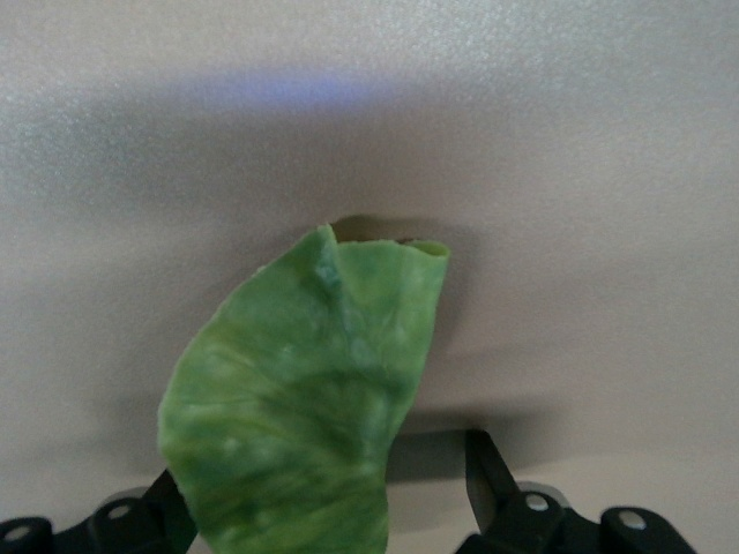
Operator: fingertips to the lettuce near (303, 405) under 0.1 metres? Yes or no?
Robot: yes
